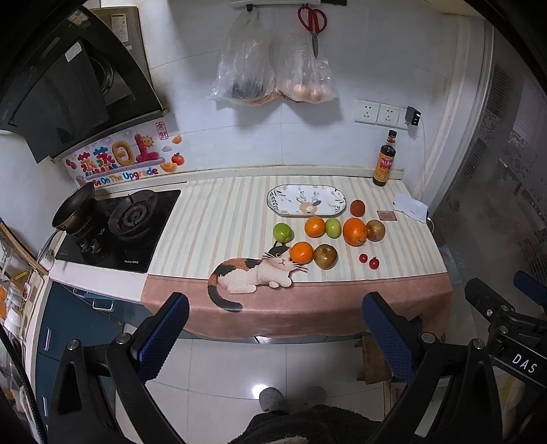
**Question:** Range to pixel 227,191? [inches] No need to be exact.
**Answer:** The distance between the lens and pixel 227,191 is 31 in.

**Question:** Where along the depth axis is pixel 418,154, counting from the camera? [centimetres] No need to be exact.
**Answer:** In this image, the depth of pixel 418,154 is roughly 72 cm.

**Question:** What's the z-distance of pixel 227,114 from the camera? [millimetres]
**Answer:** The z-distance from the camera to pixel 227,114 is 640 mm.

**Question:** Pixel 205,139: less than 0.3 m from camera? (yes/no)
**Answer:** No.

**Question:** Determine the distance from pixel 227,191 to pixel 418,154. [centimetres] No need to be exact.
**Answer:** The vector from pixel 227,191 to pixel 418,154 has a length of 83 cm.

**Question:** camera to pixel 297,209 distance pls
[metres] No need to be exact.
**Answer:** Pixel 297,209 is at a depth of 0.70 m.

